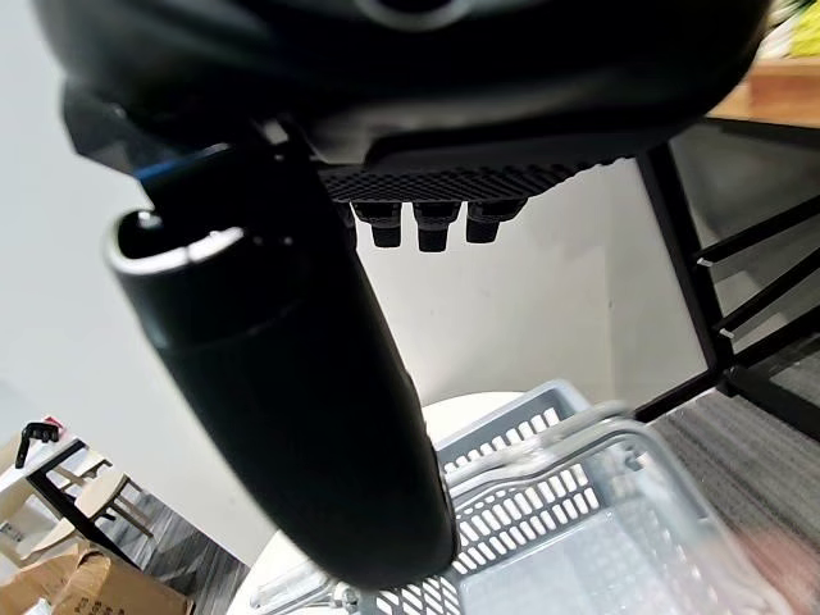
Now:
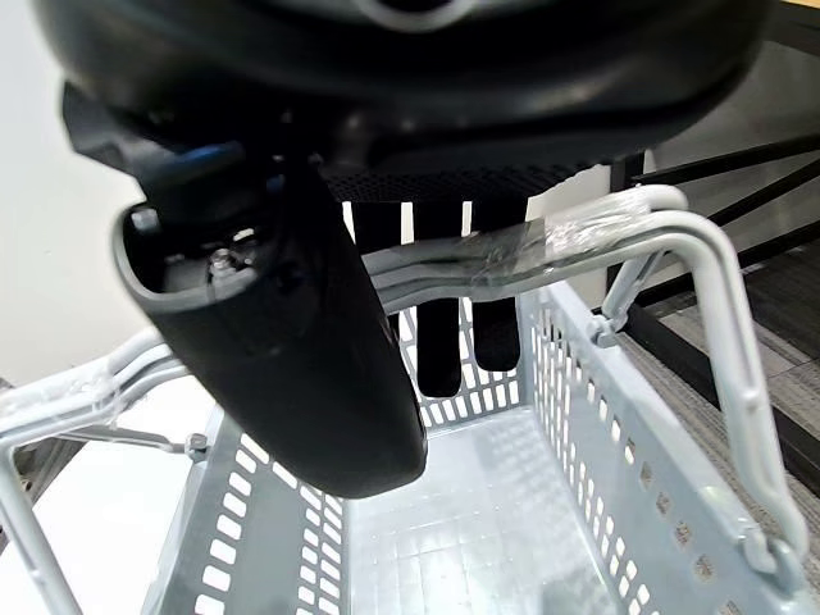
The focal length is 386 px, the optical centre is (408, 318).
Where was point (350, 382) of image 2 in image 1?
on the gripper
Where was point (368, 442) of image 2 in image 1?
on the gripper
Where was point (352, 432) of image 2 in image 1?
on the gripper
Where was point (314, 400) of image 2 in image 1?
on the gripper
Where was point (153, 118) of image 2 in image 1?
on the gripper
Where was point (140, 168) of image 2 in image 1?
on the gripper
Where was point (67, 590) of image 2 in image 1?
out of view
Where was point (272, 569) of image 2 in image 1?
out of view
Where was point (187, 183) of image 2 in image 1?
on the gripper
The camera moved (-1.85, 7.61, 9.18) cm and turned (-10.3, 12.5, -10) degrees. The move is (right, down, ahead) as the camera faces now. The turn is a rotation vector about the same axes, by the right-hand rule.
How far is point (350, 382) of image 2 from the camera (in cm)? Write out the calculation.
In image 1: it moves with the camera, so can't triangulate
Depth by eye ≈ 6.3 cm
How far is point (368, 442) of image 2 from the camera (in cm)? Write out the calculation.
In image 1: it moves with the camera, so can't triangulate
Depth by eye ≈ 7.2 cm
